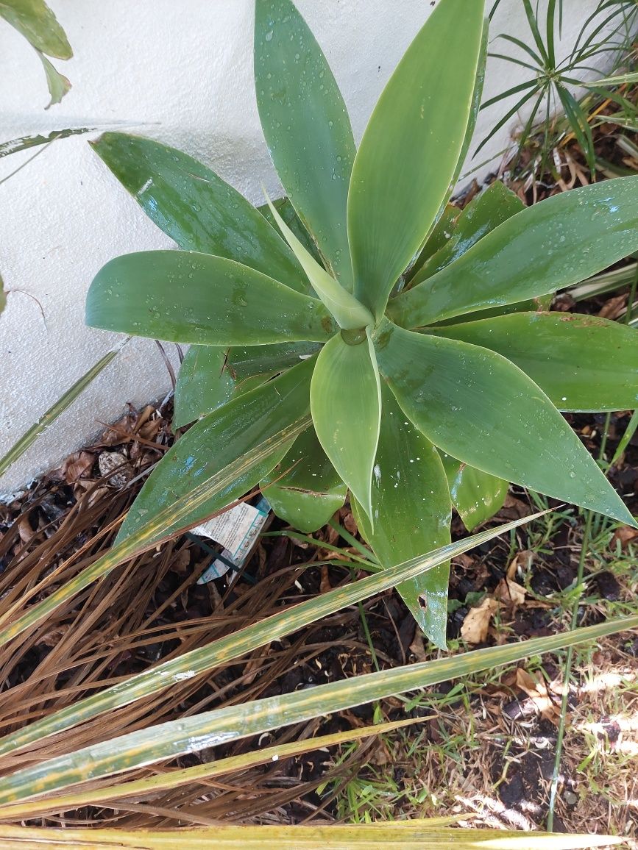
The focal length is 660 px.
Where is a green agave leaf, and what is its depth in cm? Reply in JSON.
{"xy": [410, 514], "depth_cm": 58.3}
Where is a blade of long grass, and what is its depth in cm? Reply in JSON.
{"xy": [507, 118], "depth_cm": 75.2}
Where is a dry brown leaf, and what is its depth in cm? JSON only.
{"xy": [539, 695], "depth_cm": 82.0}
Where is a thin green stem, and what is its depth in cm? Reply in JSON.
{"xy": [567, 674], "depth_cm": 79.3}
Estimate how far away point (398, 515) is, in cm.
58.6
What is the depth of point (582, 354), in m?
0.538
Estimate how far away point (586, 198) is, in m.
0.522
